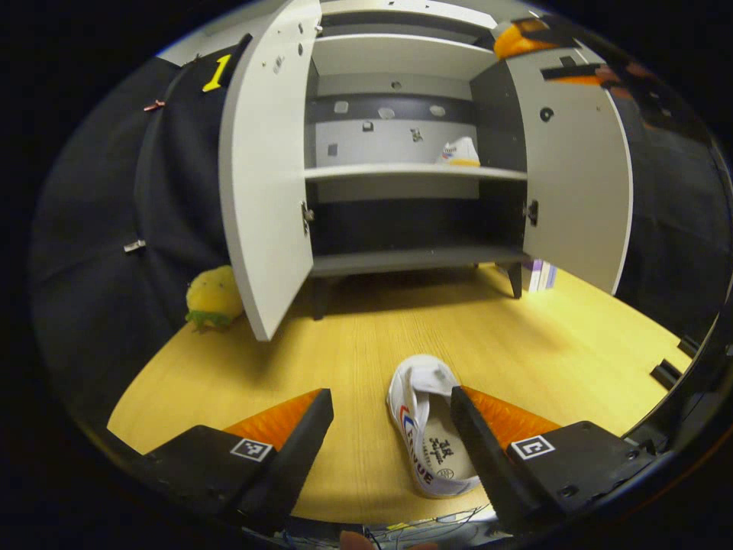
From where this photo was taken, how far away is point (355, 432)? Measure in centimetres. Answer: It's about 23.8 centimetres away.
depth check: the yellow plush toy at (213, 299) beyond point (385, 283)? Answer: No.
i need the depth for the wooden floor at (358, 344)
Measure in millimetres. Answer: Maybe 413 millimetres.
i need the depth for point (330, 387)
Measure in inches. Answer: About 12.5 inches.
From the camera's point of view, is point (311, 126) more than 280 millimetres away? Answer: Yes.
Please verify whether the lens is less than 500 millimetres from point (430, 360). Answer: Yes.
